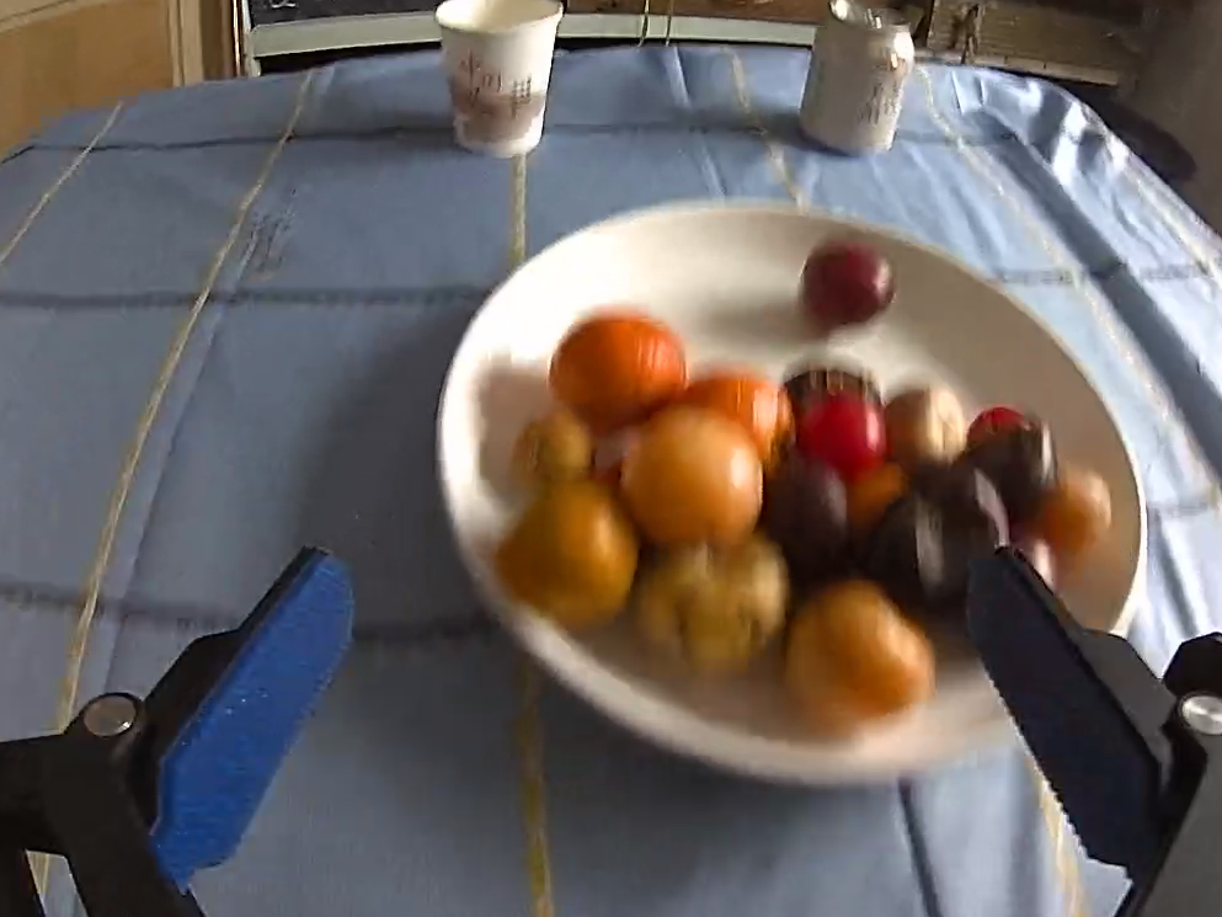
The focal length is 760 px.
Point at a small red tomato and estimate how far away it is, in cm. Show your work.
Pixel: (843, 431)
Opposite edges: (809, 409), (883, 458)
Apparent size = √((883 − 809)² + (458 − 409)²) = 89 px
Real size ≈ 2.8 cm
Distance = focal length × real size ÷ apparent size = 760 × 2.8 ÷ 89 = 23.9 cm
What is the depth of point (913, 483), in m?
0.196
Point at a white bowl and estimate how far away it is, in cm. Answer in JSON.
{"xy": [714, 271], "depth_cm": 33.2}
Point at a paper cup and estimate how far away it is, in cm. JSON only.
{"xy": [501, 37], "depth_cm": 36.9}
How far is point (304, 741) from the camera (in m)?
0.181
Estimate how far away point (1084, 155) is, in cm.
50.8
